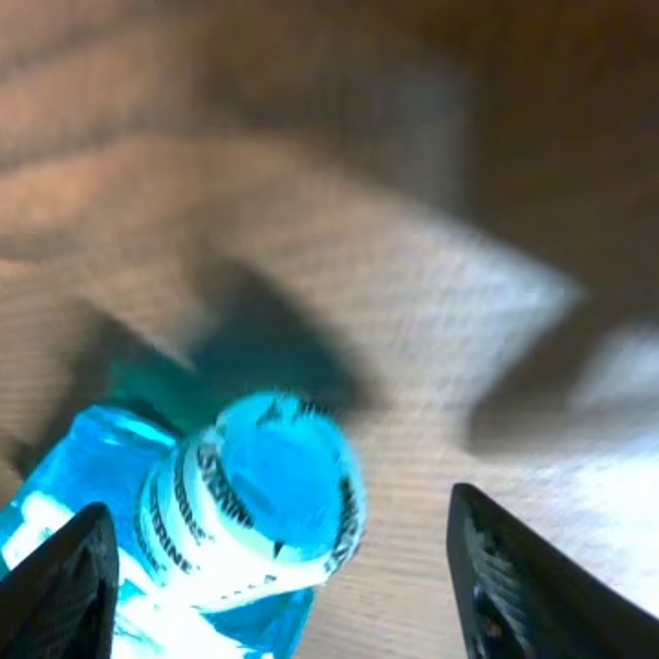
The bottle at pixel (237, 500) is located 1 cm from the end effector's fingertips.
